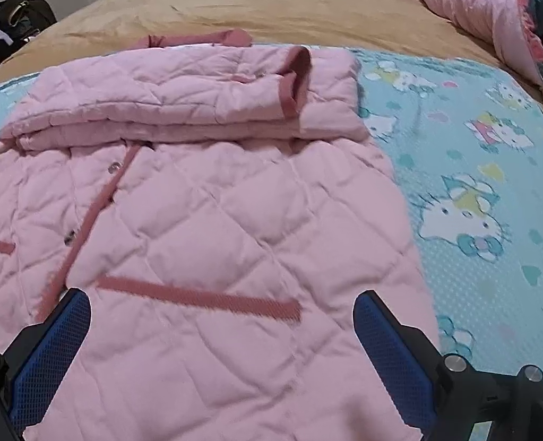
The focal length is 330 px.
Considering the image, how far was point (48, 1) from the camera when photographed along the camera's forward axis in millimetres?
1846

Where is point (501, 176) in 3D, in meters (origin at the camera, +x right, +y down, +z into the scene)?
(0.277, -0.046, 0.315)

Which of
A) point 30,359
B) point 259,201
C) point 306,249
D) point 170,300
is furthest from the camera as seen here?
point 259,201

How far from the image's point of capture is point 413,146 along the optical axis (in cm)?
35.0

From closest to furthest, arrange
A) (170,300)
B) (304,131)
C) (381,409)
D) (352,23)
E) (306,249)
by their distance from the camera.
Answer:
(381,409)
(170,300)
(306,249)
(304,131)
(352,23)

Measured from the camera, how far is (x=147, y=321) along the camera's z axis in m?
0.19

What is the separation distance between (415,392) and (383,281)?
0.14 metres

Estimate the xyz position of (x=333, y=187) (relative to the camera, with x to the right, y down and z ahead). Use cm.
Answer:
(5.2, -2.7, 26.7)

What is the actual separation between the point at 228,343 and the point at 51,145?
343 millimetres

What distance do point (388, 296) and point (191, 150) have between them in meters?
0.23

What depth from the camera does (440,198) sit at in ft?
0.97

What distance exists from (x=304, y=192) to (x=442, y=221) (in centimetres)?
13.7

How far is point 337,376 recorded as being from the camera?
0.548 ft

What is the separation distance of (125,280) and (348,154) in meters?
0.22

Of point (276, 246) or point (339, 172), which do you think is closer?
point (276, 246)

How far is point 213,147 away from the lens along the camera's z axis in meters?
0.32

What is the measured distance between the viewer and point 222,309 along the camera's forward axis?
0.643ft

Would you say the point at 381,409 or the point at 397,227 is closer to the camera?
the point at 381,409

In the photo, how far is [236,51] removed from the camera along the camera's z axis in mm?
366

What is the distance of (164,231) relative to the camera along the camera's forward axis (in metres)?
0.24

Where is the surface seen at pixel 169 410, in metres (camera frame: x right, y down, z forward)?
(-0.052, 0.107, 0.153)

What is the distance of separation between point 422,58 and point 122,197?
566mm

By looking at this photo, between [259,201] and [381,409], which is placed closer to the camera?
[381,409]
